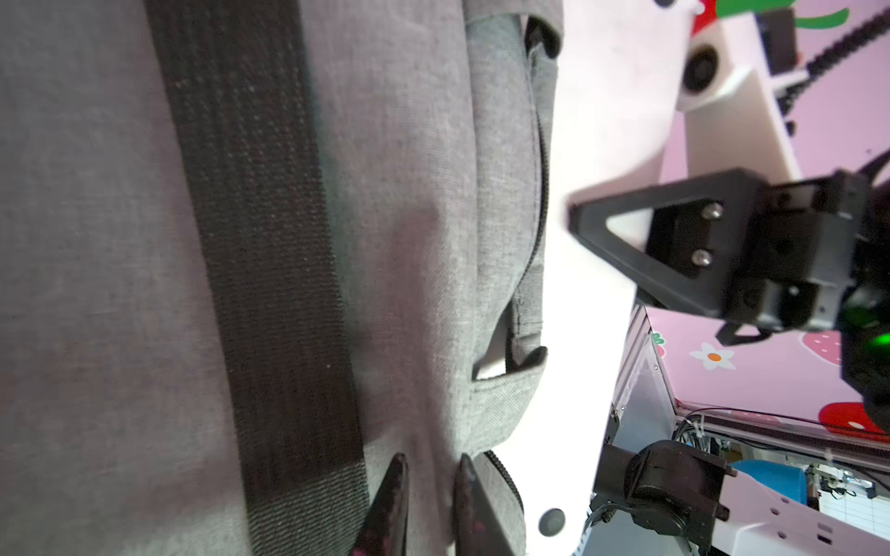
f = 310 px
fingertips to the zipper at (545, 193)	10.0 cm
left or right from the jaws to the dark strap at (270, 242)	Left
the dark strap at (270, 242) forward separation from the jaw tips along the gripper's axis	1.7 cm
